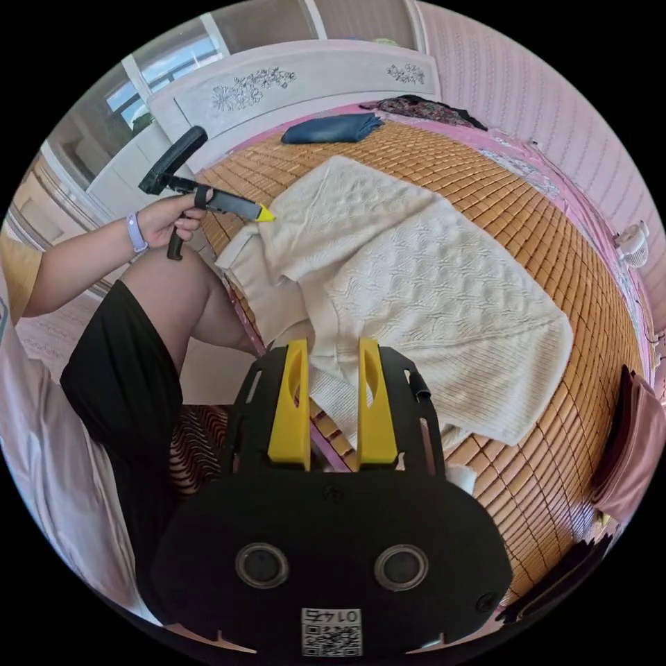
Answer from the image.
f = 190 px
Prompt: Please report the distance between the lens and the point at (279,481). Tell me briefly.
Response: The depth is 4.6 cm.

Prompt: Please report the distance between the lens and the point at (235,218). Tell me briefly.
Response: The depth is 32.5 cm.

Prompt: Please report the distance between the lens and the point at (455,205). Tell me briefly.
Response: The depth is 26.4 cm.

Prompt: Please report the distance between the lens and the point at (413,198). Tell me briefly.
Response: The depth is 26.0 cm.

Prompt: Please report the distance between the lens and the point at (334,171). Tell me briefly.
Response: The depth is 31.2 cm.

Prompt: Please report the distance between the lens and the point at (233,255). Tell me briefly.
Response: The depth is 27.6 cm.

